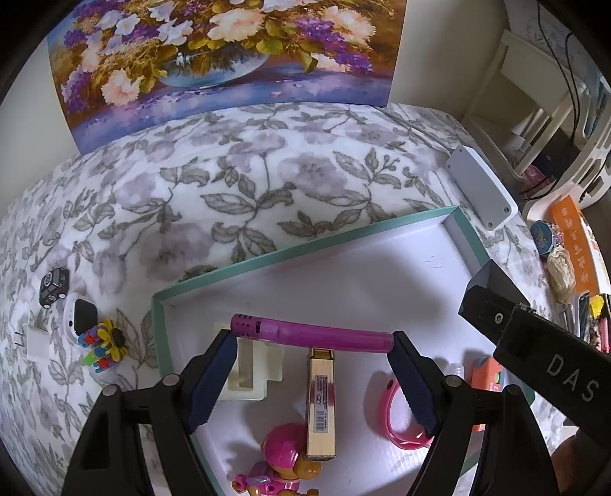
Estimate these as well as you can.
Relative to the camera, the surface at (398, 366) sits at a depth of 94mm.
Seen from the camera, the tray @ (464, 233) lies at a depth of 201mm.
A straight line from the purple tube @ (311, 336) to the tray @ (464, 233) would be 198mm long.
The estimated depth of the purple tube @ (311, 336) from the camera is 103mm.
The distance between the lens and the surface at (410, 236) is 212mm.
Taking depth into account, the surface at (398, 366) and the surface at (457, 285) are 150mm apart.
